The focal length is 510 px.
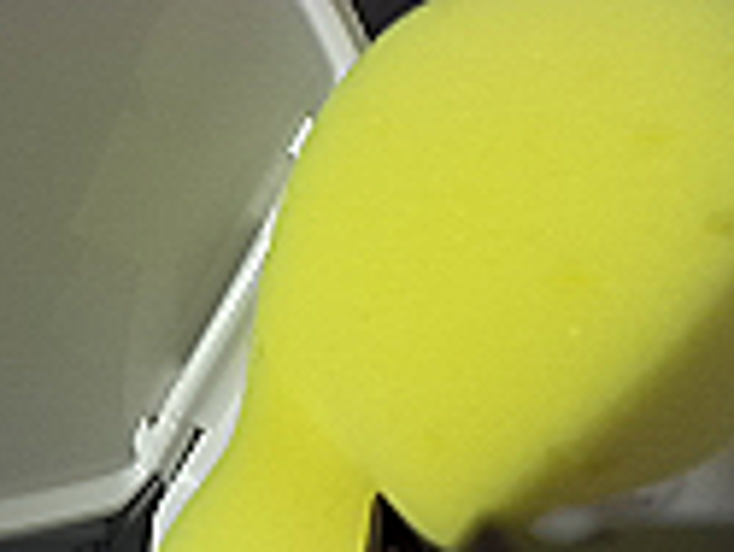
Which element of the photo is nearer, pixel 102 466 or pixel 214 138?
pixel 214 138

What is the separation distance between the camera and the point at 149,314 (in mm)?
253

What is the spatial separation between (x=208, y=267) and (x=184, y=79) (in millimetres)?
91

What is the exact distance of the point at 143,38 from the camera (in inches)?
7.61

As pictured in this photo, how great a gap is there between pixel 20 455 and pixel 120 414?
5.2 centimetres

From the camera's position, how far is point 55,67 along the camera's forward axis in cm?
18.3

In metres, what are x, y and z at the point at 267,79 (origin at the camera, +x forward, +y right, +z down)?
(0.224, -0.044, -0.087)

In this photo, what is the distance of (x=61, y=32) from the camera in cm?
17.9

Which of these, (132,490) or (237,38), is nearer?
(237,38)

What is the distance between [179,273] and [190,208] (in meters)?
0.04

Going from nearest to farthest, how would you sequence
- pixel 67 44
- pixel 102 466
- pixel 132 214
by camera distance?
pixel 67 44 < pixel 132 214 < pixel 102 466

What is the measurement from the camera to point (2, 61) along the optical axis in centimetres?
17.4

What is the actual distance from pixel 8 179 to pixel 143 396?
0.13m

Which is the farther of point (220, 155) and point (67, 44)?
point (220, 155)

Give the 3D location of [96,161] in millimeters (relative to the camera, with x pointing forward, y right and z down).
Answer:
(207, -113, -48)

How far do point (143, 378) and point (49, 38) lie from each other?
6.66 inches

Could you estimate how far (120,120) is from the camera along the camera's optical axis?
203mm

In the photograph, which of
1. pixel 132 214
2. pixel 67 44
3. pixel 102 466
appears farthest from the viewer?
pixel 102 466

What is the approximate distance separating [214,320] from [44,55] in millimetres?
137

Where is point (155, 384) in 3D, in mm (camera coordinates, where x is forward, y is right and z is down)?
(274, -116, 60)

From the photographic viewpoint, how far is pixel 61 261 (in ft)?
0.72

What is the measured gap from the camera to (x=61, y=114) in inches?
7.54

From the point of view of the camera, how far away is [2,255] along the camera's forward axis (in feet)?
0.67
